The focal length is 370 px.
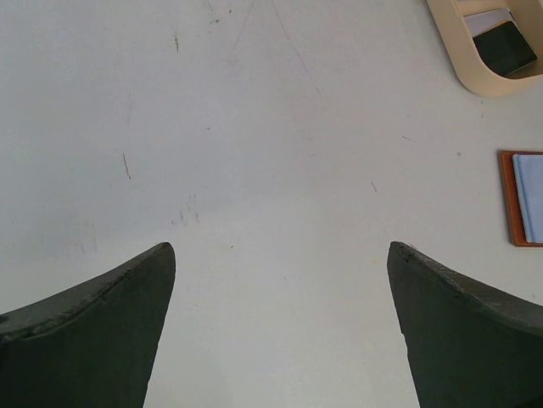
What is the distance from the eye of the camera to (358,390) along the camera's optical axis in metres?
0.32

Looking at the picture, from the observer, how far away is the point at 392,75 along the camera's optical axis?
15.46 inches

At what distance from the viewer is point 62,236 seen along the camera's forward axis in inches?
12.90

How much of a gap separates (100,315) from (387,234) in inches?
12.10

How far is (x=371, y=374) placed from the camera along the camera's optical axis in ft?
1.07

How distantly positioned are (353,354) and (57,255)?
0.28 meters

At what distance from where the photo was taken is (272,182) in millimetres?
355

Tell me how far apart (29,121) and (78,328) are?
34.0cm

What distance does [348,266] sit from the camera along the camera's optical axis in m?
0.34

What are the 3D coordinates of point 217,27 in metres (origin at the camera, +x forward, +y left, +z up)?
(0.386, 0.056, 0.186)

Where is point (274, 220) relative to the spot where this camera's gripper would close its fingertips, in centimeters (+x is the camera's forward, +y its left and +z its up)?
(19.9, 0.1, 0.3)

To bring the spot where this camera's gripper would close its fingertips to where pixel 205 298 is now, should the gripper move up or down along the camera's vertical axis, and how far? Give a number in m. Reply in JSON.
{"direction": "down", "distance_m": 0.066}

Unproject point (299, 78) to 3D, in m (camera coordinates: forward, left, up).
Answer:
(0.382, -0.029, 0.131)

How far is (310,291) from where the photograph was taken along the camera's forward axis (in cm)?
33.7

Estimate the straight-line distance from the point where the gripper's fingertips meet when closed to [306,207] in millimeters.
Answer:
207

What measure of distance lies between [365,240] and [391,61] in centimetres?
20.1

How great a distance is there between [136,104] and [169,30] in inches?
3.54

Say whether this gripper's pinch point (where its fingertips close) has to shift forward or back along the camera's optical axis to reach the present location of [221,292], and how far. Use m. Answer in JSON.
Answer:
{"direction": "forward", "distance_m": 0.180}

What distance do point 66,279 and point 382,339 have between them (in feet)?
0.94

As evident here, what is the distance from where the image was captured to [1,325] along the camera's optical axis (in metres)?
0.07

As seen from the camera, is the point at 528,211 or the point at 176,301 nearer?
the point at 176,301

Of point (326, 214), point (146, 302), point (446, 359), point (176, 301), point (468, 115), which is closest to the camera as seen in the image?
point (446, 359)

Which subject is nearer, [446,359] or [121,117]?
[446,359]

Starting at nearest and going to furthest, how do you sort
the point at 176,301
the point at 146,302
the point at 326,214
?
the point at 146,302 → the point at 176,301 → the point at 326,214

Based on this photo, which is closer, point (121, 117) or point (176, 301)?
point (176, 301)

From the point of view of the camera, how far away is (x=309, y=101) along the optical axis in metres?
0.38

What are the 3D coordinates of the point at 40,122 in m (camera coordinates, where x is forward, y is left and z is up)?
(0.348, 0.217, 0.076)
